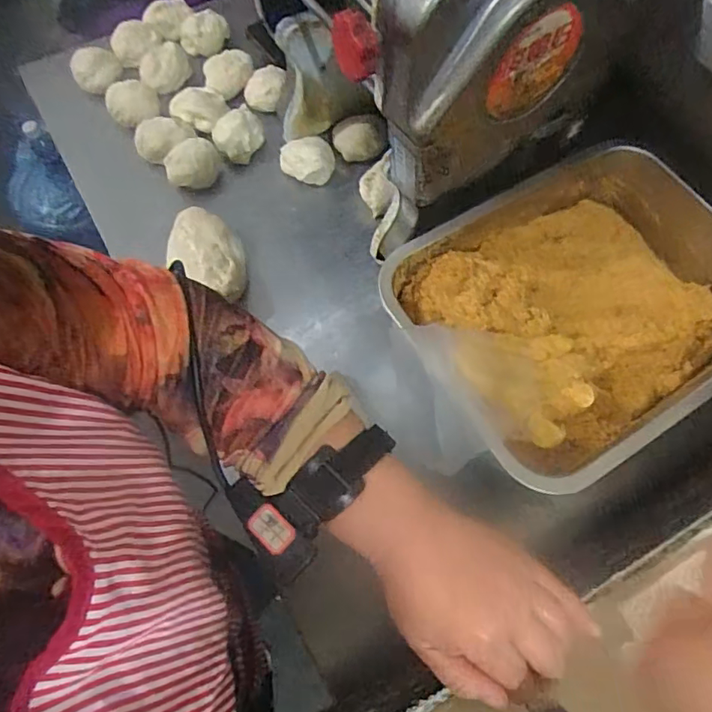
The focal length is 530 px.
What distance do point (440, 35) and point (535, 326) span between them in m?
0.272

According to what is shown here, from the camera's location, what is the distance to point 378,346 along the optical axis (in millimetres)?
633

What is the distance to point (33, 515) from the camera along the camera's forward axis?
21.4 cm

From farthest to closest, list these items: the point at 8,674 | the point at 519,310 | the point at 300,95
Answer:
the point at 300,95, the point at 519,310, the point at 8,674

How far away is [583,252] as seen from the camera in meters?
0.592

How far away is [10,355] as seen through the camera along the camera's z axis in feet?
0.816

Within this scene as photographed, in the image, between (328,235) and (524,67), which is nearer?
(524,67)

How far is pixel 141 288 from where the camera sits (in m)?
0.308

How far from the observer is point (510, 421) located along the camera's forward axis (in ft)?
1.484

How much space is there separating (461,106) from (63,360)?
33.7cm

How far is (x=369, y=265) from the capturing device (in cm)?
66.2

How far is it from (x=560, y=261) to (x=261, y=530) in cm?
43.9

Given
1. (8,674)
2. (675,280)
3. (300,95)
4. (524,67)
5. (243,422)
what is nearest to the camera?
(8,674)

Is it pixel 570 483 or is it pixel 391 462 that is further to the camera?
pixel 570 483

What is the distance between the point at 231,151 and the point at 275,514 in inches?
21.38

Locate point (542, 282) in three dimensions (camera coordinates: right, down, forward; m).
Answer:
(0.205, -0.081, 0.583)

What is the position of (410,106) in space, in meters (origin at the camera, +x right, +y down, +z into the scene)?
(0.042, -0.195, 0.415)

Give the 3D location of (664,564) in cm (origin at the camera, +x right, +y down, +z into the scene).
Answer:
(21.0, 14.2, 36.3)

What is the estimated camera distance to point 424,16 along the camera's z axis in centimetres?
36.2

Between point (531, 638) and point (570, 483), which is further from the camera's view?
point (570, 483)

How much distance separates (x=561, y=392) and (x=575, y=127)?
0.318 m

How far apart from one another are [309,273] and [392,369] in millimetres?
174

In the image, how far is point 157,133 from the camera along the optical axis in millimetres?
705
